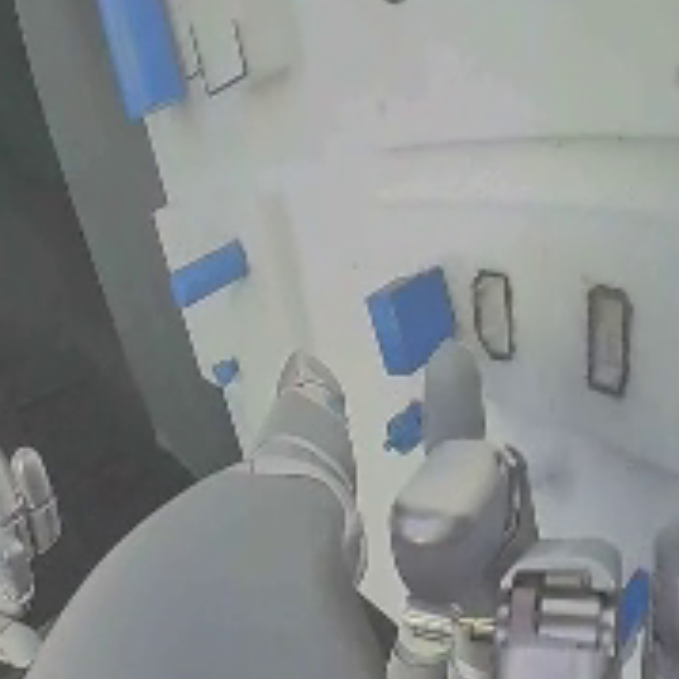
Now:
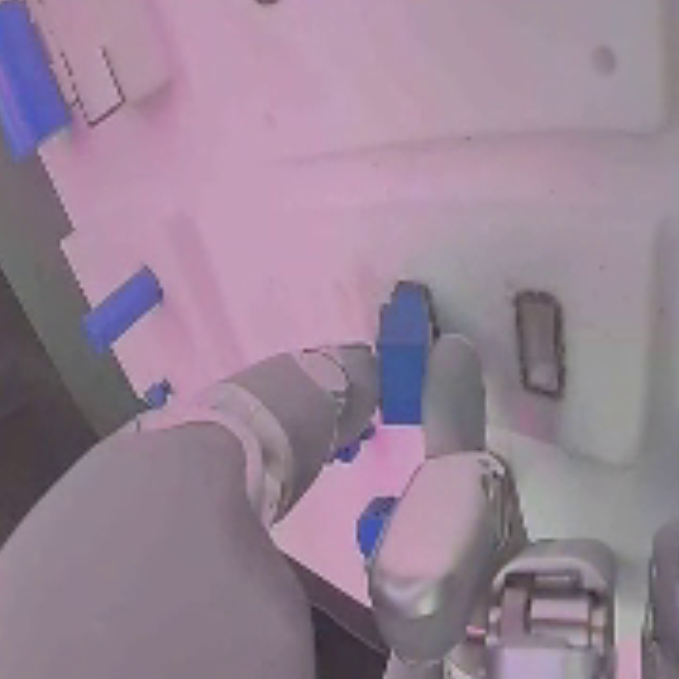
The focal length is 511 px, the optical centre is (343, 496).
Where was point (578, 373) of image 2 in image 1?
[641, 375]
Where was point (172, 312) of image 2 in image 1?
[253, 288]
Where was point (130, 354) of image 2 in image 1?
[201, 323]
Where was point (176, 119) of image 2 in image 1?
[289, 102]
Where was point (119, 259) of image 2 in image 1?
[209, 232]
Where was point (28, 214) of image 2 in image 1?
[123, 185]
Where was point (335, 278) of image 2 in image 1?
[420, 267]
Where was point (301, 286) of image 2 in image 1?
[386, 273]
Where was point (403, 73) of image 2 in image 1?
[508, 75]
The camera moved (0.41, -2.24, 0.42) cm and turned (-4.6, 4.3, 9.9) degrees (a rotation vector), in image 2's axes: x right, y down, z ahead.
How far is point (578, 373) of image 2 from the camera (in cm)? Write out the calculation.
Same point in image 1: (641, 375)
Lens distortion: too large to triangulate
Depth ≈ 11.3 cm
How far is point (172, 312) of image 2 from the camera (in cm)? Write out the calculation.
Same point in image 1: (253, 288)
Lens distortion: too large to triangulate
Depth ≈ 23.9 cm
